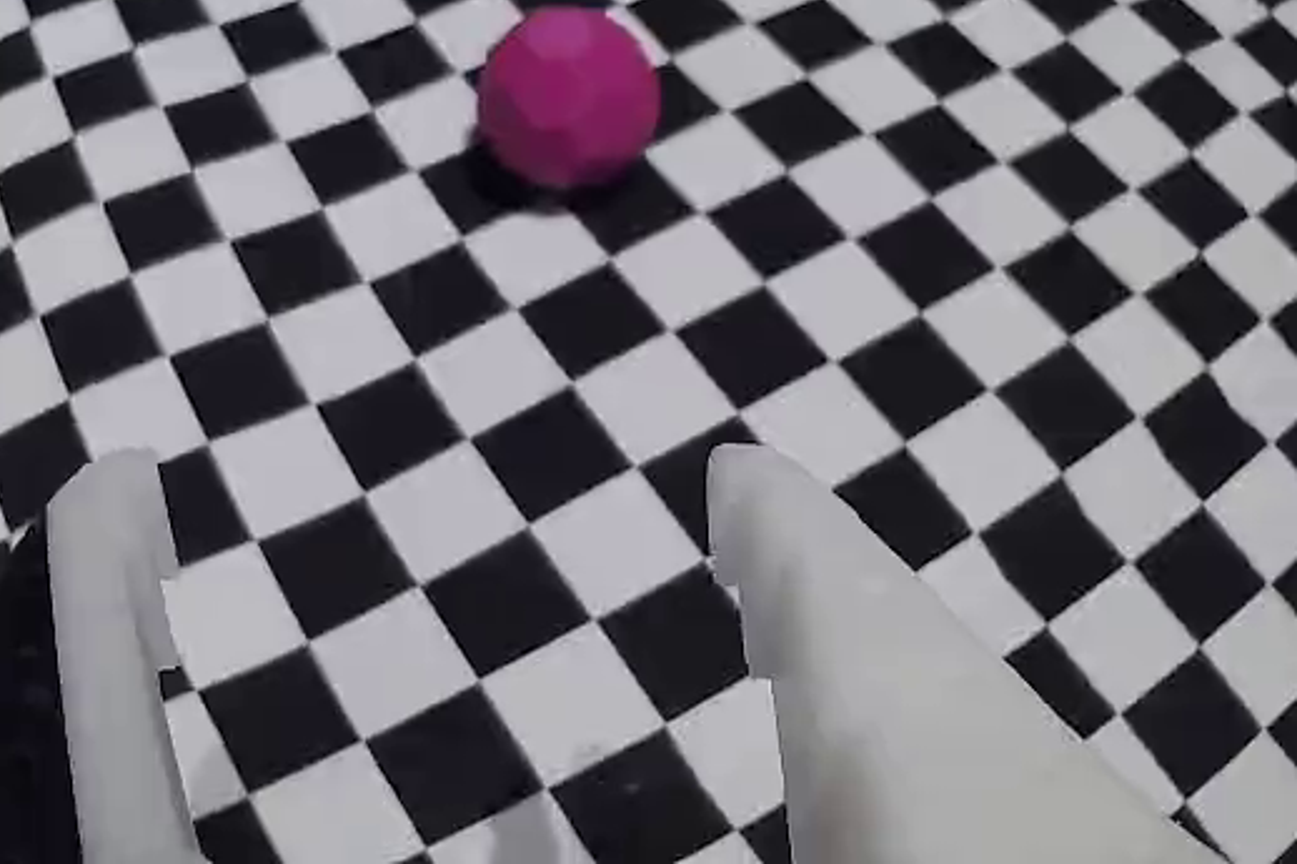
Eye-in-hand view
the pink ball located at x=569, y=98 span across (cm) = 3.4
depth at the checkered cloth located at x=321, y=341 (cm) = 24.0
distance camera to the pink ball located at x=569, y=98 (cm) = 24.0
